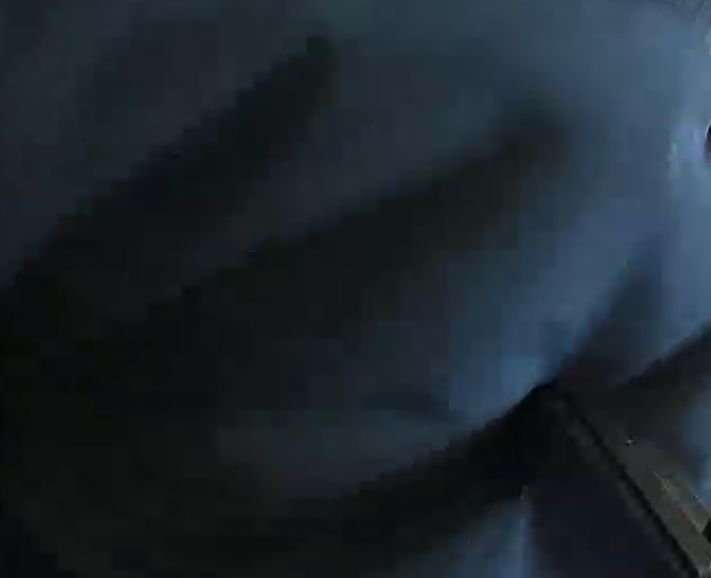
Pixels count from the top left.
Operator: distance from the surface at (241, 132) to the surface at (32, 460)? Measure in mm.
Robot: Around 69 mm.
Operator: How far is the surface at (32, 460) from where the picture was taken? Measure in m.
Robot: The surface at (32, 460) sits about 0.109 m away.
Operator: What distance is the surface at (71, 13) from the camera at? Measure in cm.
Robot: Approximately 11.0 cm.
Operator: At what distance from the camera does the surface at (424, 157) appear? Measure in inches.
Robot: About 4.5 in.
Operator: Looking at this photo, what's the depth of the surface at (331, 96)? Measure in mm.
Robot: Maybe 112 mm.
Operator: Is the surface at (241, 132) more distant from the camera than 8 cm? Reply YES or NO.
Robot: YES
